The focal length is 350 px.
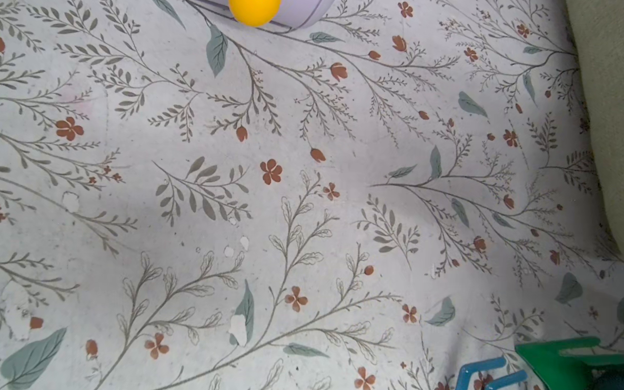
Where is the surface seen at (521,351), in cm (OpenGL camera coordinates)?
(14.0, -10.3, -27.5)

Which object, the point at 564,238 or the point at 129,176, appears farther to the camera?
the point at 564,238

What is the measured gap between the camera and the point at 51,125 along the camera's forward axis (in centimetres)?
17.7

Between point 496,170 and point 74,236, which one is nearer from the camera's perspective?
point 74,236

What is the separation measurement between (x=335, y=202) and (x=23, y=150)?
190 mm

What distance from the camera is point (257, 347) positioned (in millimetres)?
193

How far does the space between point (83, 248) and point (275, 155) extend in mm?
129

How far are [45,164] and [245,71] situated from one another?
14.1cm

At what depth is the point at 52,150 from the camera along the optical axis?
173mm

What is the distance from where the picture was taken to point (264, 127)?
0.791 ft

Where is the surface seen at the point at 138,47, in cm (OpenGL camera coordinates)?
(-11.4, 9.0, -21.6)

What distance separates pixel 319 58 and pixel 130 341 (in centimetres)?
22.6

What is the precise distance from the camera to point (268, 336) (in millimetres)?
198

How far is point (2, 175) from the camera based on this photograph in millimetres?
158

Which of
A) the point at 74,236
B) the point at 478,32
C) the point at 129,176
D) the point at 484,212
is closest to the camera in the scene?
the point at 74,236

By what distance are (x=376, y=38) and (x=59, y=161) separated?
0.844 feet

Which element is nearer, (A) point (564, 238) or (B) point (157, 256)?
(B) point (157, 256)

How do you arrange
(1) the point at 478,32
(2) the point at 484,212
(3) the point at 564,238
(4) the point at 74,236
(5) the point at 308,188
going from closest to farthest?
(4) the point at 74,236 → (5) the point at 308,188 → (2) the point at 484,212 → (3) the point at 564,238 → (1) the point at 478,32

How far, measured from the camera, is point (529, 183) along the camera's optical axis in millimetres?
339

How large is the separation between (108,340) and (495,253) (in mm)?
274

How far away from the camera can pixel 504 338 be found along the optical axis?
272 millimetres

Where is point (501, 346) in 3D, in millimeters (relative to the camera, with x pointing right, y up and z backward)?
(125, -98, -268)

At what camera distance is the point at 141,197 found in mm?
189
